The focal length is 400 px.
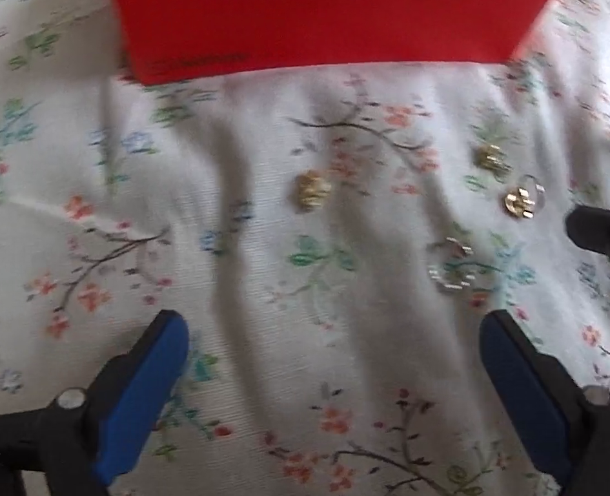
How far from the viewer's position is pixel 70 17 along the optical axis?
143 mm

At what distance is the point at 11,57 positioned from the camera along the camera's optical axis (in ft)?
0.443

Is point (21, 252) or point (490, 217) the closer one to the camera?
point (21, 252)

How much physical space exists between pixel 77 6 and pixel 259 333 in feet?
0.575

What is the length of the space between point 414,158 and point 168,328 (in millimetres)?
106

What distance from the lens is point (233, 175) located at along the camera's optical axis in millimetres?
137

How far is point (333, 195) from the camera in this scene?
13.9 centimetres

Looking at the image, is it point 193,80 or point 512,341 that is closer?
point 512,341

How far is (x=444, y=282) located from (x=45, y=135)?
164mm

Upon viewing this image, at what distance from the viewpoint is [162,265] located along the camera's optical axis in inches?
4.97

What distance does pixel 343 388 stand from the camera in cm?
12.4

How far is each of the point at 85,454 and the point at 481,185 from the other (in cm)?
15.7

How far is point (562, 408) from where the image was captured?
0.064 m

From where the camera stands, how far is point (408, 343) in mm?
129

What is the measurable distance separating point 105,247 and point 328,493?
0.110 m

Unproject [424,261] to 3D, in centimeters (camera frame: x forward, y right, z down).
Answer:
(13.6, 4.2, 0.5)

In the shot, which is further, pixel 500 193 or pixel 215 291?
pixel 500 193

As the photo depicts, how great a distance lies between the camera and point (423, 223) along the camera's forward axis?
0.139 meters

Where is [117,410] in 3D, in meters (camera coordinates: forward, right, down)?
(0.072, -0.039, 0.035)

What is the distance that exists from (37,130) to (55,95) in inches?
0.68

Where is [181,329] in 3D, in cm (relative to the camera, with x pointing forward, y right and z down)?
(10.9, -3.6, 2.4)
